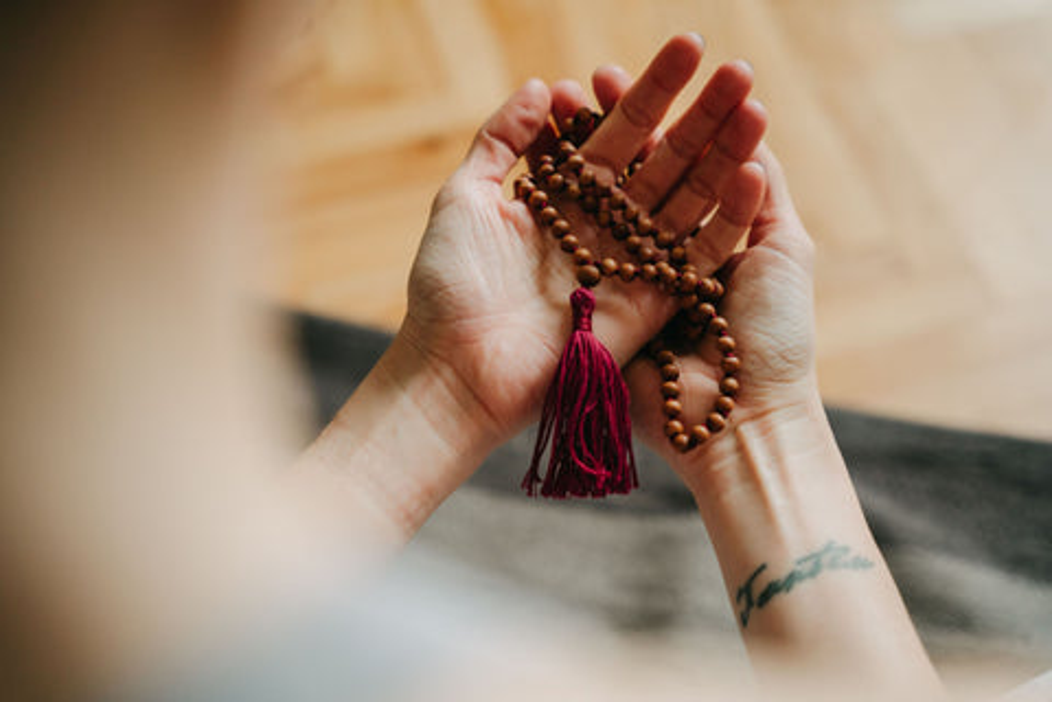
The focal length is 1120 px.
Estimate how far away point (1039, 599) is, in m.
0.51
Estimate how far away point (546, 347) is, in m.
0.48
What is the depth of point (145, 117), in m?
0.22
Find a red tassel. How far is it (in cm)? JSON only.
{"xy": [584, 420], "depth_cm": 45.9}
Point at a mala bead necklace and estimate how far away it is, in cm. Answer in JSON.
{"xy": [586, 363], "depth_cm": 45.7}
